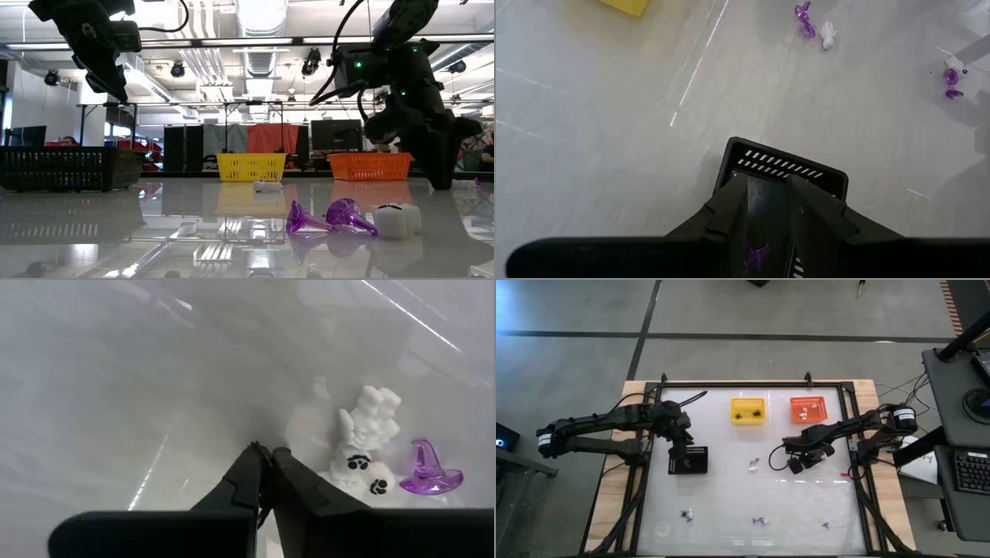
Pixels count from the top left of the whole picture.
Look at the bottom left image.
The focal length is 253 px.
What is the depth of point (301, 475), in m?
0.078
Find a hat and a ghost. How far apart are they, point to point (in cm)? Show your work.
Hat: at (429, 474), depth: about 10.3 cm
Ghost: at (363, 438), depth: about 9.2 cm
Offset in the image plane: about 3.7 cm
Depth offset = 10.3 - 9.2 = 1.1 cm
Straight-line distance = sqrt(offset in the image plane^2 + depth offset^2) = sqrt(3.7^2 + 1.1^2) = 3.9 cm
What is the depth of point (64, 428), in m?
0.082
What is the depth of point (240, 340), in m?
0.072
